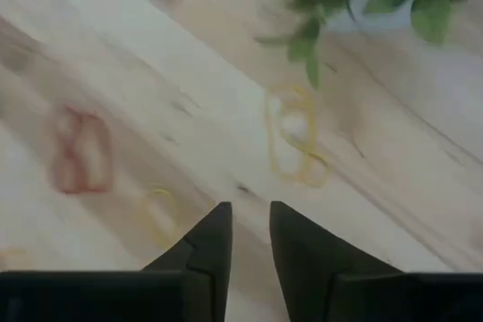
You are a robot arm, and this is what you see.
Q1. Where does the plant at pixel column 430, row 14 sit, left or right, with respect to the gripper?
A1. Right.

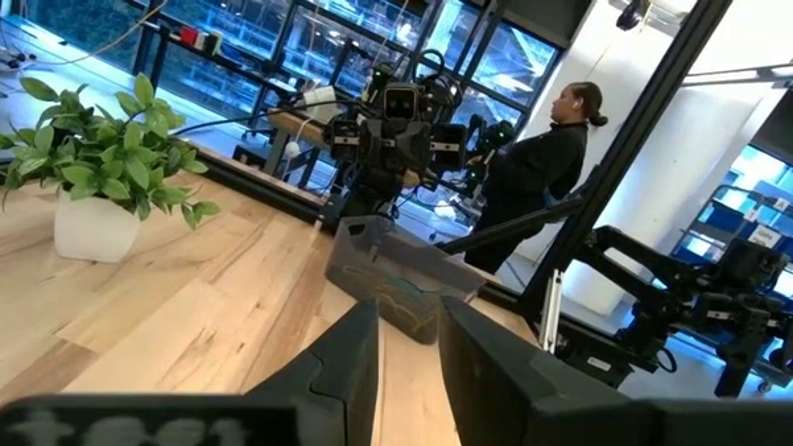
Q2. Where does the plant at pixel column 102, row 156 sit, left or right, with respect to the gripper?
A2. Left.

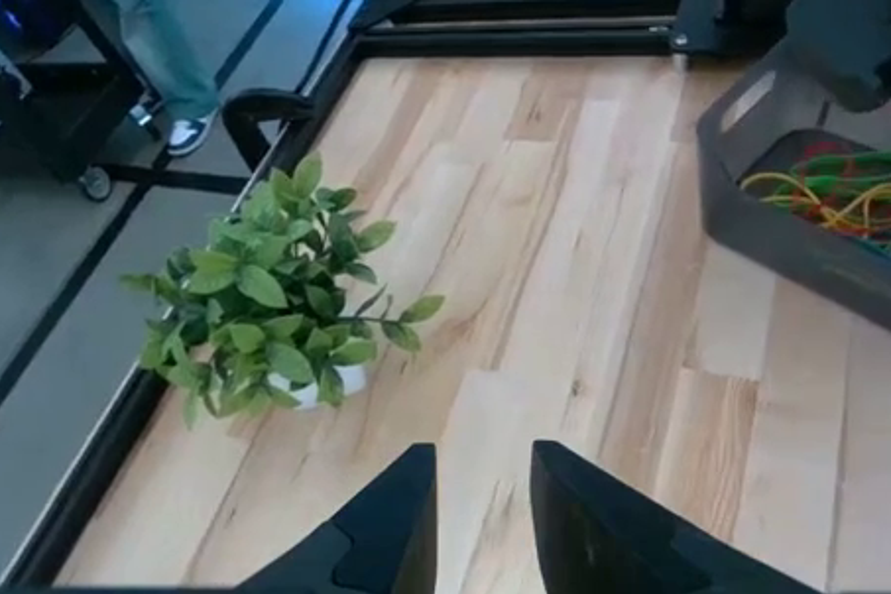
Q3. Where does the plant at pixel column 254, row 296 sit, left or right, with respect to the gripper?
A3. Left.

